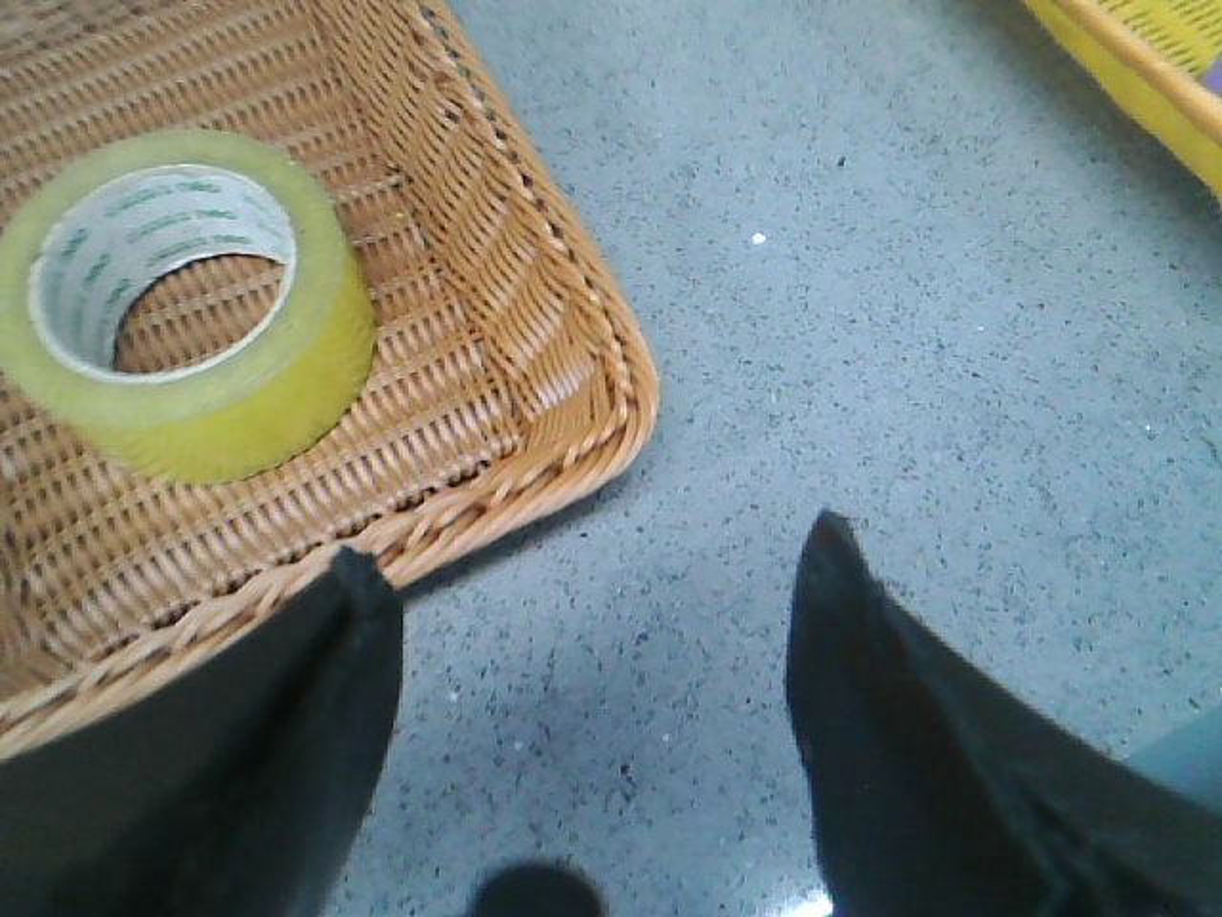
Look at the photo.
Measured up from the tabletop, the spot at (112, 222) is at 2 inches.
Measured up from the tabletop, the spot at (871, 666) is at 8 inches.
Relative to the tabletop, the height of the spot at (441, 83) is 2 inches.
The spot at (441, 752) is 0 inches above the tabletop.
